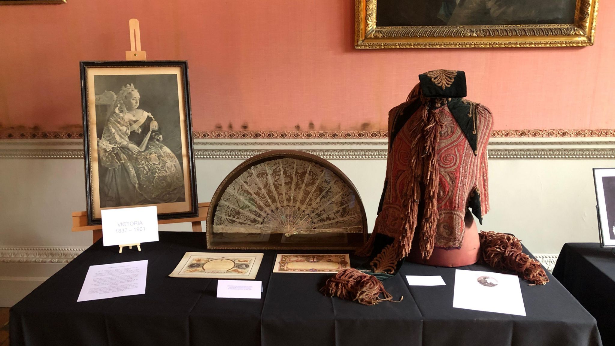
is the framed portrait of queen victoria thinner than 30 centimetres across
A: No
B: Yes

A

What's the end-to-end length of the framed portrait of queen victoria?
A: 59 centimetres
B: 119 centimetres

A

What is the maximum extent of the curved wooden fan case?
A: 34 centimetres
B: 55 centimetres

B

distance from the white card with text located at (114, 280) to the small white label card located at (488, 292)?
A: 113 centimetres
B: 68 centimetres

A

